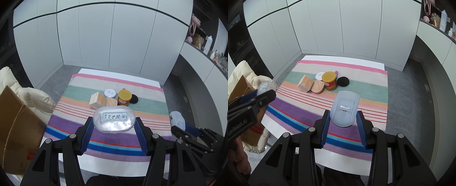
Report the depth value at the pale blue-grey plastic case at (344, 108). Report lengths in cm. 12.2 centimeters
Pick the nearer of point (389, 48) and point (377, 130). point (377, 130)
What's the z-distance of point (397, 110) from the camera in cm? 75.4 centimeters
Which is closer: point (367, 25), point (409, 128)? point (409, 128)
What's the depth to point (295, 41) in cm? 126.3 centimeters
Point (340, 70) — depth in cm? 44.8 centimeters
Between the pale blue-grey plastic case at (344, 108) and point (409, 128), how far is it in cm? 90.5 centimeters
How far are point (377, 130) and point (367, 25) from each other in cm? 107.8 centimeters
